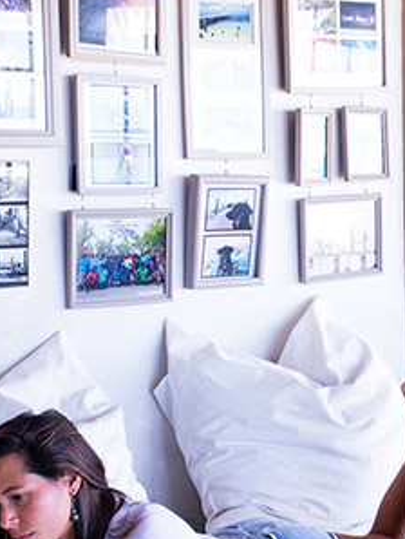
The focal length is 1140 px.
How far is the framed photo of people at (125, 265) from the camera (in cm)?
333.2
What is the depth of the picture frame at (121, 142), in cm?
328.9
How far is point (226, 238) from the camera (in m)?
3.541
